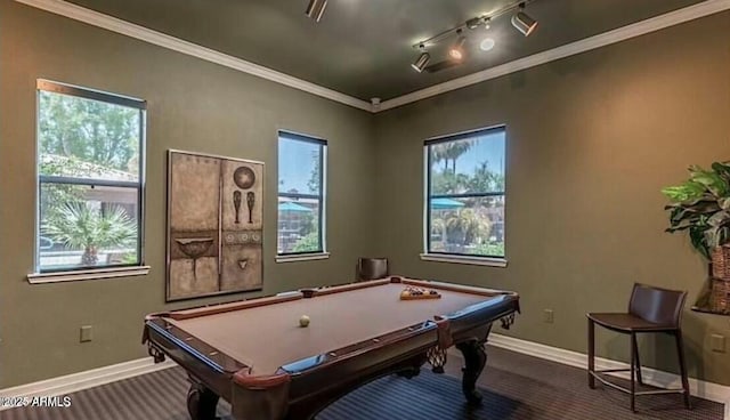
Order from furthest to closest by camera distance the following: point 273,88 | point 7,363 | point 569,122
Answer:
point 273,88 → point 569,122 → point 7,363

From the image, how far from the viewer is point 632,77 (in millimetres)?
3422

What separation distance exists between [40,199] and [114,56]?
51.6 inches

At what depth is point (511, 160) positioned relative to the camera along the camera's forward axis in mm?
4191

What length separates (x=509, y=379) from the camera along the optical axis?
333 centimetres

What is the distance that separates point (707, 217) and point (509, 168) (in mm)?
1792

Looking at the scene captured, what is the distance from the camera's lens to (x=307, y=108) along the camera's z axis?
15.8 feet

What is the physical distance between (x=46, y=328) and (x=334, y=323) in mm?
2392

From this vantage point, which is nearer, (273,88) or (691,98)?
(691,98)

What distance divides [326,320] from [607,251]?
271 cm

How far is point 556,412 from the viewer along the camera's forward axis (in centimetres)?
274

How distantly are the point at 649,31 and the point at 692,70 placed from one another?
481 millimetres

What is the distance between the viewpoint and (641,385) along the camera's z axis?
3.23m

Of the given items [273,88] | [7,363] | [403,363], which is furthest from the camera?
[273,88]

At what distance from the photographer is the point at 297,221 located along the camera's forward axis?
187 inches

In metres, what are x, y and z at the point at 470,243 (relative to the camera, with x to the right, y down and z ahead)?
(1.23, 0.39, 4.59)

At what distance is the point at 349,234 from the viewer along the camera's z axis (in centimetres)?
528

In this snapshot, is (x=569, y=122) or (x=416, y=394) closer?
(x=416, y=394)

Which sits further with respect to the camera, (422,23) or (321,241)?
(321,241)

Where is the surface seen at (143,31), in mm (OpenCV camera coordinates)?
(-1942, -1562, 3459)

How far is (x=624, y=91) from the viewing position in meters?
3.46

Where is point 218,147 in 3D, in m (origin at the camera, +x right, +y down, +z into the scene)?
(-1.48, -0.63, 3.98)

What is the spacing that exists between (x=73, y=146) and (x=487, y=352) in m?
4.21
